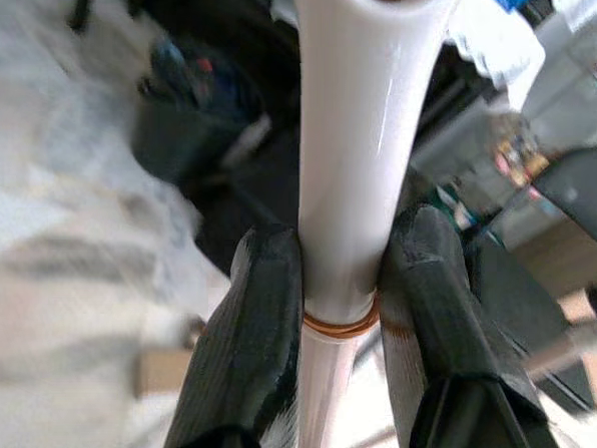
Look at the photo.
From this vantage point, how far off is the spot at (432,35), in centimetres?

It's roughly 6.1 cm from the lens.

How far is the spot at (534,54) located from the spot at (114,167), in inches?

My estimate is 41.4 in.

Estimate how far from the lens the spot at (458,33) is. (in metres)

Close to 0.954 m.

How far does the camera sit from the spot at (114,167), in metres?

The spot at (114,167) sits about 0.983 m away.

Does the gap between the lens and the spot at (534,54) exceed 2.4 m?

No

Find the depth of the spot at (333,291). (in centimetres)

Somewhere near 9.5 cm.

